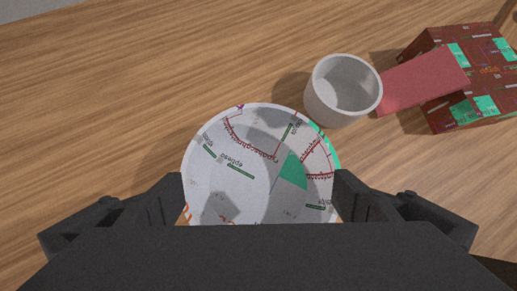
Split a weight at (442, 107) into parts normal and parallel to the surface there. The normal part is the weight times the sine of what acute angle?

0°

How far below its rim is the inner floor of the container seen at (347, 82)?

3.2cm

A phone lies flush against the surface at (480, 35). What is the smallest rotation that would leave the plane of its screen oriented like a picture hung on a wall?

90°

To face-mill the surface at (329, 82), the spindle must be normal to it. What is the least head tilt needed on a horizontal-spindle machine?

90°

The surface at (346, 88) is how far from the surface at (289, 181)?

13.1cm

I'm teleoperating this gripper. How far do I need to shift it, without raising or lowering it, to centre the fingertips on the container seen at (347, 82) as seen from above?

14.0cm

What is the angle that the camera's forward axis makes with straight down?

18°

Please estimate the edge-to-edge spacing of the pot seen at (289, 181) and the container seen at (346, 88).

3.2cm

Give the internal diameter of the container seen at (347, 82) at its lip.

6.5cm

